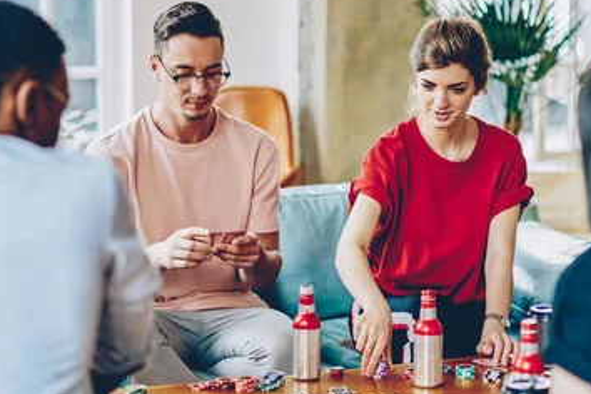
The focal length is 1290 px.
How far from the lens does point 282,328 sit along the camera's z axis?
12.1ft

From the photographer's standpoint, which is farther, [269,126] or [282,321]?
[269,126]

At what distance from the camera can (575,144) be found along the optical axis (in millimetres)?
7485

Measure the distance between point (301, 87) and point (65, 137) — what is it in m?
1.20

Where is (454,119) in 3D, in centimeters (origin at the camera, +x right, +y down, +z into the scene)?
(44, -21, 350)

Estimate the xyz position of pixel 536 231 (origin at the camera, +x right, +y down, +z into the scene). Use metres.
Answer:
(0.87, 0.12, 4.64)

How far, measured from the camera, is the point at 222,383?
298cm

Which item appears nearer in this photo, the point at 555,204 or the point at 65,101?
the point at 65,101

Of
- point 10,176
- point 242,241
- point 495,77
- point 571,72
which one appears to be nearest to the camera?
point 10,176

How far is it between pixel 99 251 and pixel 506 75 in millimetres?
4695

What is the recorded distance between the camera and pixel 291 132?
622 centimetres

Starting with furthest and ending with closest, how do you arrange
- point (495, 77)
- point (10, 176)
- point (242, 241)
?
point (495, 77) → point (242, 241) → point (10, 176)

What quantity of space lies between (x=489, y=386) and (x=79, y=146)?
150 inches

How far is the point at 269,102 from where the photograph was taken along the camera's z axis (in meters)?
6.24

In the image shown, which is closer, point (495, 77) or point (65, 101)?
point (65, 101)

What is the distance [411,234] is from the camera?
11.7 ft

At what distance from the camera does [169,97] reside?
370 cm

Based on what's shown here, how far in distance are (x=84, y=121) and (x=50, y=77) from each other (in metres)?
4.72

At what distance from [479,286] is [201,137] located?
0.92 m

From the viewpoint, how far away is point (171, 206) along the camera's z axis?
3.73 m

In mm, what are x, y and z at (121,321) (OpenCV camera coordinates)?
(-250, 178, 1848)

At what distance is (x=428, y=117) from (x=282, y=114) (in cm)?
275

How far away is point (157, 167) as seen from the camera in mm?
3731
